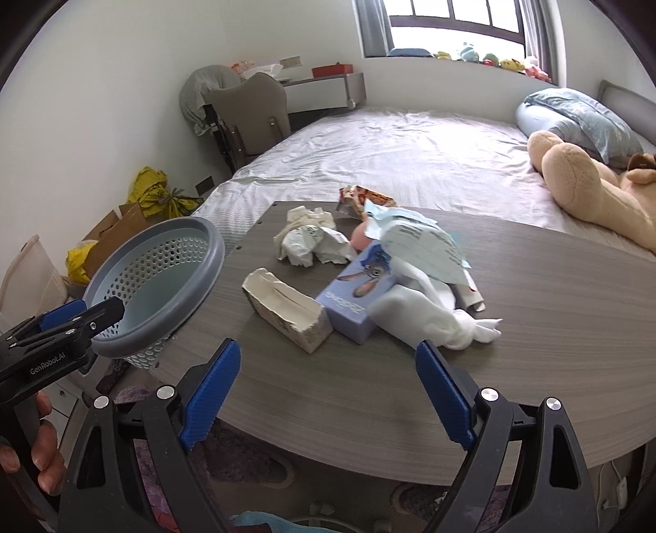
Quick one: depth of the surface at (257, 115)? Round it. approx. 110 cm
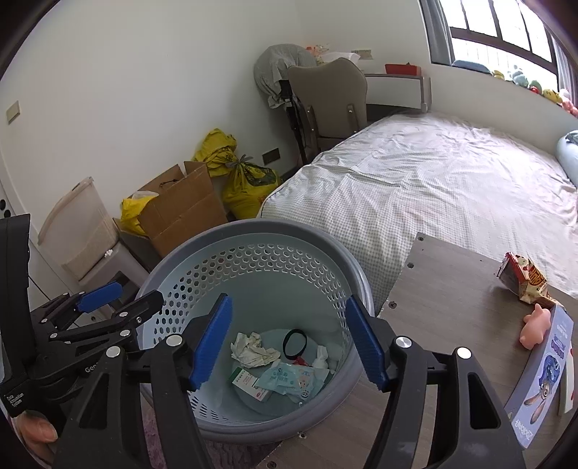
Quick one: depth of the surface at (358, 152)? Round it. approx. 68 cm
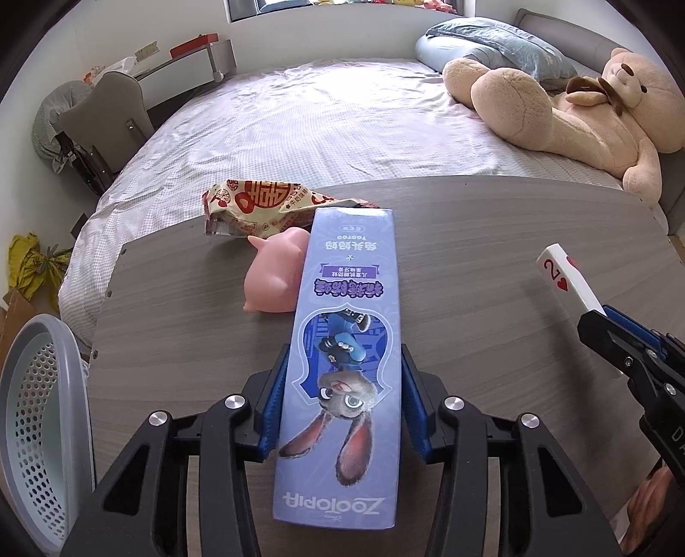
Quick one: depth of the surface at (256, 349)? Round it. approx. 13 cm
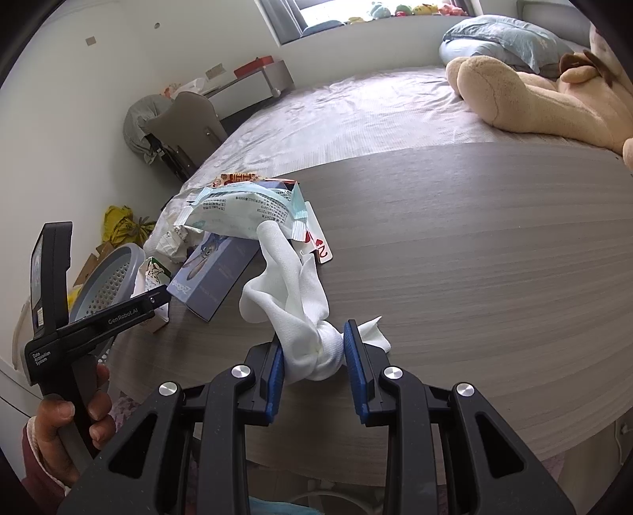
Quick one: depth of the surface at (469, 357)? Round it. approx. 11 cm
